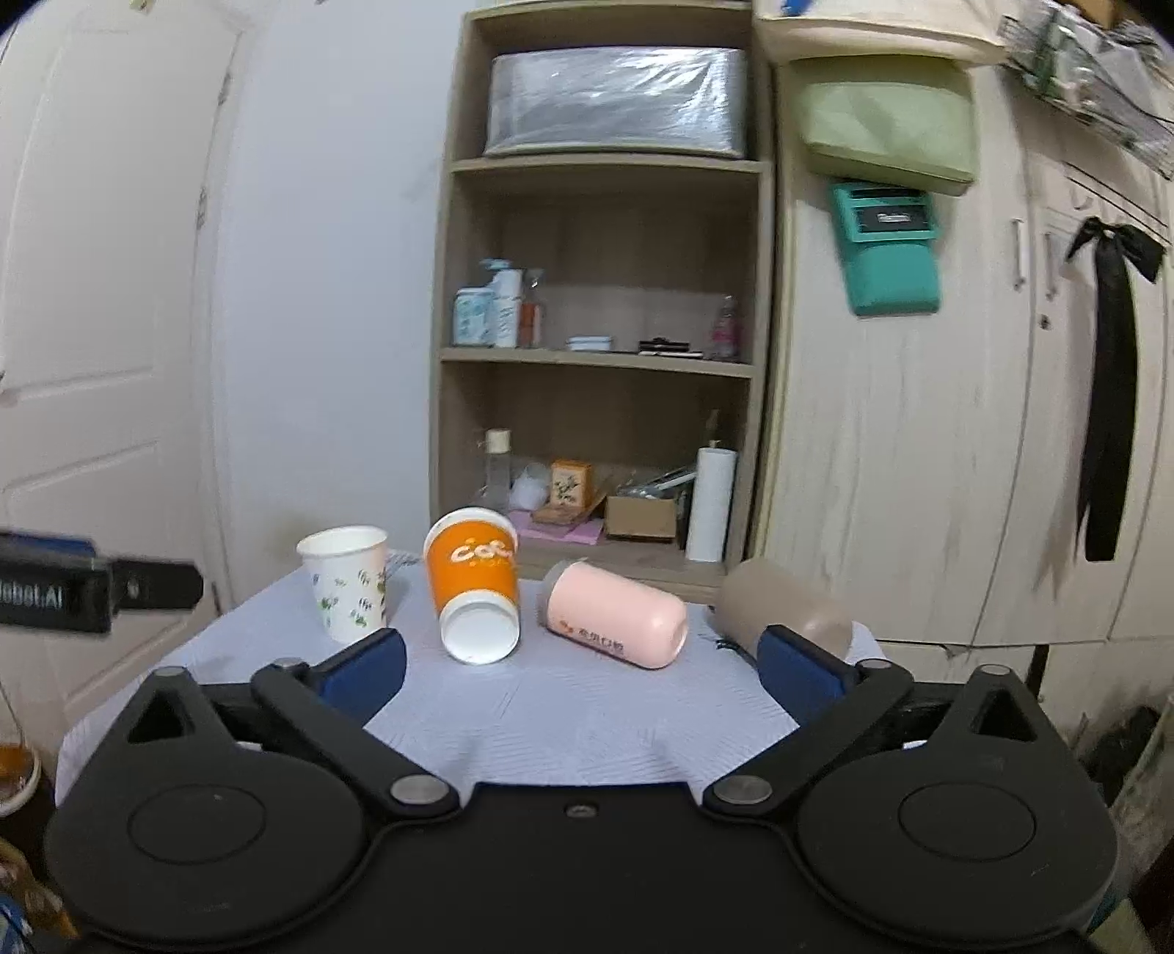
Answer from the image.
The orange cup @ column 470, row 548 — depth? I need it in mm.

444 mm.

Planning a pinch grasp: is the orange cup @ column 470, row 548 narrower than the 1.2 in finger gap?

No.

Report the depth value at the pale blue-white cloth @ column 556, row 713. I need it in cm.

35 cm.

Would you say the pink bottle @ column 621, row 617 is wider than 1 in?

Yes.

